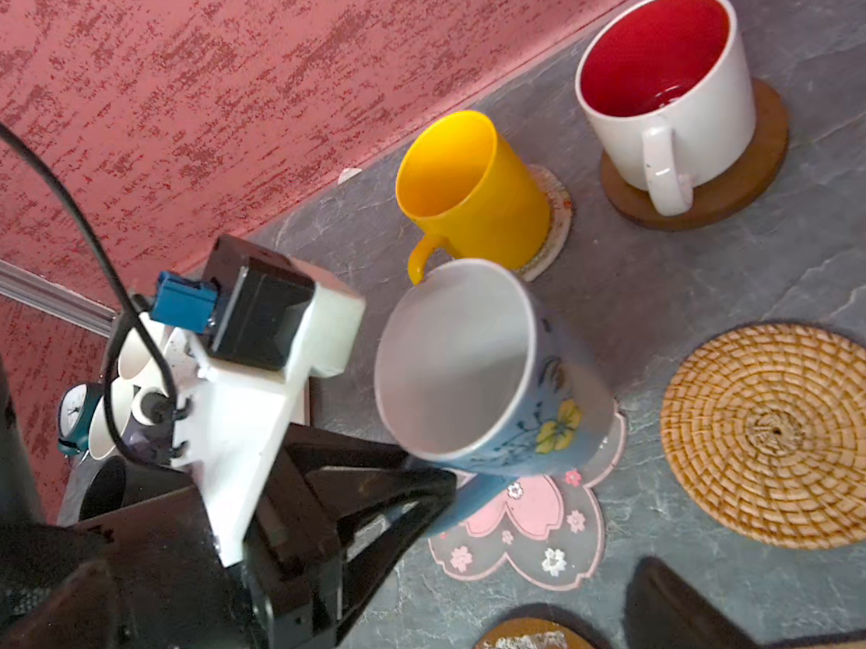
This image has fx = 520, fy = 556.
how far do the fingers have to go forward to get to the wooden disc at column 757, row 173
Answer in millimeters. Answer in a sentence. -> The approach-axis offset between the TCP and the wooden disc at column 757, row 173 is 248 millimeters.
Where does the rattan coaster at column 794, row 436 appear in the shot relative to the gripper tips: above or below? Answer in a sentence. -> In the shot, the rattan coaster at column 794, row 436 is above the gripper tips.
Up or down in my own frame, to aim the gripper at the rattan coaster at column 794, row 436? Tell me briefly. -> You'd move down.
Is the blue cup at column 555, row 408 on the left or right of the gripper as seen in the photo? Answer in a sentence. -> The blue cup at column 555, row 408 lies to the gripper's right.
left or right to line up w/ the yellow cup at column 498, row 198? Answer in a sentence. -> In the photo, the yellow cup at column 498, row 198 is found to the right of the gripper.
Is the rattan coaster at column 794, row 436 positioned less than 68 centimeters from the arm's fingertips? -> Yes
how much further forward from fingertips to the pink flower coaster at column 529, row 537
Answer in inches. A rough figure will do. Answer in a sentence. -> The along-axis distance from the fingertips to the pink flower coaster at column 529, row 537 works out to 7 inches.
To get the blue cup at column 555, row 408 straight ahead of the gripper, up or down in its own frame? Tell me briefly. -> The gripper should go down.
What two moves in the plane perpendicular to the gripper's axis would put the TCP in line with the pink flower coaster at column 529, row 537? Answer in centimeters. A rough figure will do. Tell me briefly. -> You'd move 11 centimeters right and 19 centimeters down.
